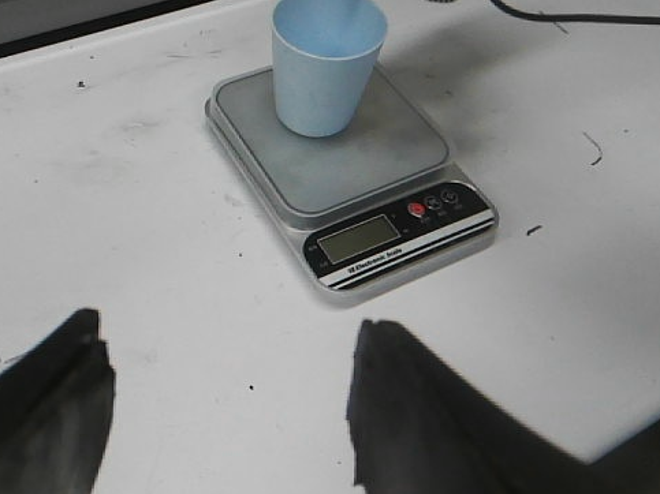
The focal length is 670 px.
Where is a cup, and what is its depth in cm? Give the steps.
Location: (330, 29)
Endpoints: (273, 62), (375, 62)
Size in the image = 375 - 273 = 102 px
Physical size: about 6.5 cm
Distance from the camera = focal length * physical size / size in the image = 670 * 6.5 / 102 = 42.7 cm
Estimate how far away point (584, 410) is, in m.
0.403
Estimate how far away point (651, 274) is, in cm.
46.6
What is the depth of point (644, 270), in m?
0.468
